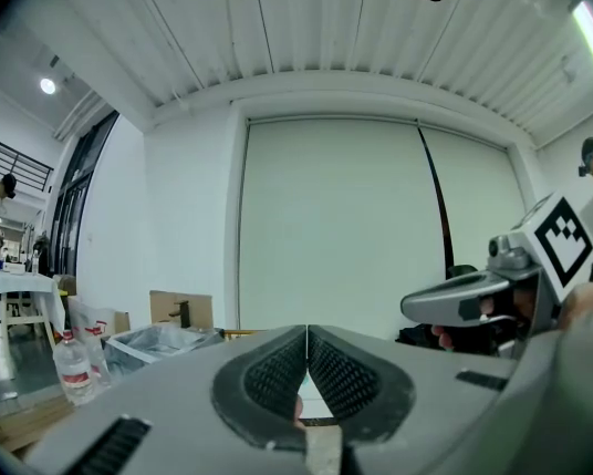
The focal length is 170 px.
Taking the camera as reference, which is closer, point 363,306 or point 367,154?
point 363,306

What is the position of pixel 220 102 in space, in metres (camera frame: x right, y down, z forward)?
(-0.774, -1.365, 1.337)

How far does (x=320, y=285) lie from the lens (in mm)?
1166

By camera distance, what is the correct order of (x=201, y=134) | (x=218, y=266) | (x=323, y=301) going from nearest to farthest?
(x=218, y=266), (x=323, y=301), (x=201, y=134)

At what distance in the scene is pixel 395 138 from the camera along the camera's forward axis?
137.1 cm

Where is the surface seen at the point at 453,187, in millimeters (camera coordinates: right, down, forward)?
(1548, -505, 1236)

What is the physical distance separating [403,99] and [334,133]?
0.850 m

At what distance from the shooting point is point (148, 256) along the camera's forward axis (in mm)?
1120

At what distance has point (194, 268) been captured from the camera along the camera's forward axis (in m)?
1.065

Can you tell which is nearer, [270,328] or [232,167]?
[270,328]

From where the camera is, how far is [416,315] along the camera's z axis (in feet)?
0.421

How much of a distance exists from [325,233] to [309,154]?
72.2cm

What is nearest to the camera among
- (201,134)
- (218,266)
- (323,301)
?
(218,266)

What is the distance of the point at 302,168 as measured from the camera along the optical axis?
1.351 metres

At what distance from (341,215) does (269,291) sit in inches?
31.25

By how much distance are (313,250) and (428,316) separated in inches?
43.21

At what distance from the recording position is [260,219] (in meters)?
1.284

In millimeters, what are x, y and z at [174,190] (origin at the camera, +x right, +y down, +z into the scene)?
(-1032, -394, 1208)

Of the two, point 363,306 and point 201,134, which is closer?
point 363,306

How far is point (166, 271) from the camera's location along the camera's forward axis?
3.547 ft

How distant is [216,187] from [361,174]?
1177 millimetres

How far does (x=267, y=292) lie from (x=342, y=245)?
65.9cm

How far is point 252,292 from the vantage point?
1.176 metres
